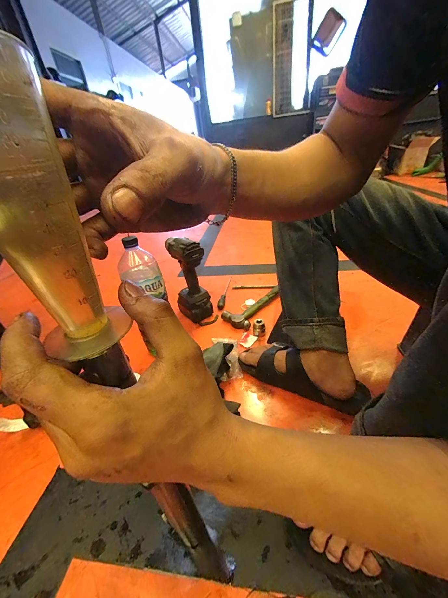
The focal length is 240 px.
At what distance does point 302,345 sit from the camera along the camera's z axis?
1.507 ft

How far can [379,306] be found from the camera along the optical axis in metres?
0.740

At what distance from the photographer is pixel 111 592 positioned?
30.4cm

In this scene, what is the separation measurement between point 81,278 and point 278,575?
1.394ft

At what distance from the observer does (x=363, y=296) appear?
802 mm

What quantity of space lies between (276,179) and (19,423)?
2.237 feet

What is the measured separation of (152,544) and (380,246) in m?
0.610

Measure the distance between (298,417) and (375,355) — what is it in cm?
26.1

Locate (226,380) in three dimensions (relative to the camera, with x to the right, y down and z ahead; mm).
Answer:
(6, 191, 559)

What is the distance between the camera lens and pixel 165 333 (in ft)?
0.469

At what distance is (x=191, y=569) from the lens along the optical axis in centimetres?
31.2

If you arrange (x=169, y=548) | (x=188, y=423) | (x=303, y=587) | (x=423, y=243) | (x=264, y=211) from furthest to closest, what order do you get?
1. (x=423, y=243)
2. (x=169, y=548)
3. (x=303, y=587)
4. (x=264, y=211)
5. (x=188, y=423)

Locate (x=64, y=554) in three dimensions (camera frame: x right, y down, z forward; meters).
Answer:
(-0.224, 0.359, 0.336)

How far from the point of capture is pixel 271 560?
1.026 ft

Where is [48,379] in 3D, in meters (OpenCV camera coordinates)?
(-0.080, 0.037, 0.109)

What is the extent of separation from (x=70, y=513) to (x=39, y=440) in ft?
0.581

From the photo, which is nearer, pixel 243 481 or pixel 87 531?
pixel 243 481

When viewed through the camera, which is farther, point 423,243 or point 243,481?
point 423,243

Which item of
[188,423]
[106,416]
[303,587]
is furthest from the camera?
[303,587]

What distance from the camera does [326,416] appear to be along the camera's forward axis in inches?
18.37

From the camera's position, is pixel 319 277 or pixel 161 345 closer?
pixel 161 345

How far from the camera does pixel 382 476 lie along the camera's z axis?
0.137m

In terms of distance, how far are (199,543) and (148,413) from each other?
35.0cm
